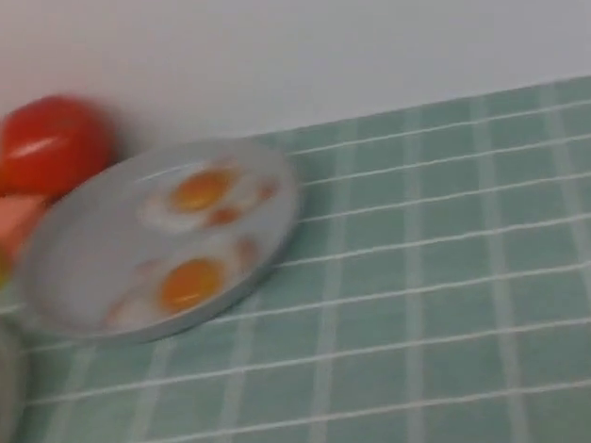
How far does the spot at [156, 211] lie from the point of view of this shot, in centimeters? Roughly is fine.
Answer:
60 cm
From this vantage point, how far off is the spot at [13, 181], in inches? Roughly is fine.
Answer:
24 in
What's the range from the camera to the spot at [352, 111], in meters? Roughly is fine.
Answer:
0.64 m
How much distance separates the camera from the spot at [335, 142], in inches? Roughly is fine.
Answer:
24 in
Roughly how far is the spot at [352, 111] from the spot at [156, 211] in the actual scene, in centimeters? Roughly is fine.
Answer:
16 cm
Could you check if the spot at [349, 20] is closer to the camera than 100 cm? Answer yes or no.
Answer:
yes
